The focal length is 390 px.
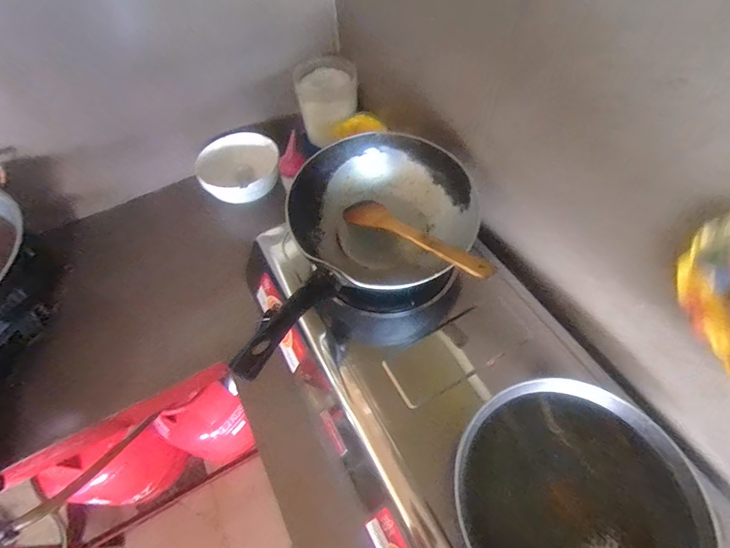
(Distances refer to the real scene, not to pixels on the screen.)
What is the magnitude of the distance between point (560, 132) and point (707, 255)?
0.21 m

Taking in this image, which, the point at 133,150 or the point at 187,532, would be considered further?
the point at 187,532

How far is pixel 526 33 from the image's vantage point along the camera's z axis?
0.45 m

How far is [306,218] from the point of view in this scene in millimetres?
630

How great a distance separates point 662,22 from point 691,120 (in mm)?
85

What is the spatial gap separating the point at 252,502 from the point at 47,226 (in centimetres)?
108.6

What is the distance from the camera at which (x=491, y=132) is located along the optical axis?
22.74 inches

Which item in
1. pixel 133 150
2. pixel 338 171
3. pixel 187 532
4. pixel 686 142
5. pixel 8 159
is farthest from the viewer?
pixel 187 532

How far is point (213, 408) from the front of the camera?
1.06m

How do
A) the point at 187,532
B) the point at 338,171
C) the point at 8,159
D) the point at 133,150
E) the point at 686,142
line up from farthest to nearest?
the point at 187,532 → the point at 133,150 → the point at 8,159 → the point at 338,171 → the point at 686,142

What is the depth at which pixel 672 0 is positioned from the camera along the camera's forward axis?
1.034 ft

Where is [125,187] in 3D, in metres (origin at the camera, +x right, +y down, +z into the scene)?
(-0.616, -0.221, 1.003)

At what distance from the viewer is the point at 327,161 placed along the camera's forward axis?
0.65 metres

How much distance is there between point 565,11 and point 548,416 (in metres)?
0.65

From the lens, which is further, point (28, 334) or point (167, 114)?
point (167, 114)

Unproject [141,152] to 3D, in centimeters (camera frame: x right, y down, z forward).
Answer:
(-53.8, -29.2, 93.9)

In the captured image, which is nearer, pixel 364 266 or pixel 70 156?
pixel 364 266

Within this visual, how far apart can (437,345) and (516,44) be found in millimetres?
449

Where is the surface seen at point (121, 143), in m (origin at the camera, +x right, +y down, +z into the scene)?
(-0.565, -0.303, 0.905)

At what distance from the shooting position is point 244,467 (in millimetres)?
1444

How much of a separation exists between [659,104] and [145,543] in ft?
6.04

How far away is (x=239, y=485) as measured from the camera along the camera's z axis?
142.1 centimetres

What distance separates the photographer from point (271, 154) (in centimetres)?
92.0
